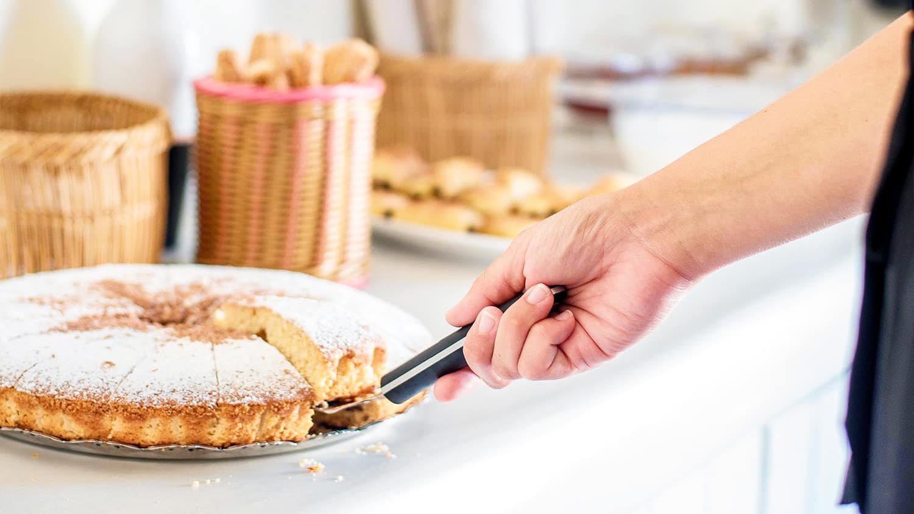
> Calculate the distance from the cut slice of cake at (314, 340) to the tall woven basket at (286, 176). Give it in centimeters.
24.6 centimeters
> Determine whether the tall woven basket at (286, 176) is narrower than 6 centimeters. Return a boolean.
False
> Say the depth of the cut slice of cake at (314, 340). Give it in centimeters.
About 83.2 centimeters from the camera.
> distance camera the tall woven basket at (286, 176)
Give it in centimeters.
The tall woven basket at (286, 176) sits about 104.9 centimeters away.
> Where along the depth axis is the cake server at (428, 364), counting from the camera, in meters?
I'd say 0.815 meters.
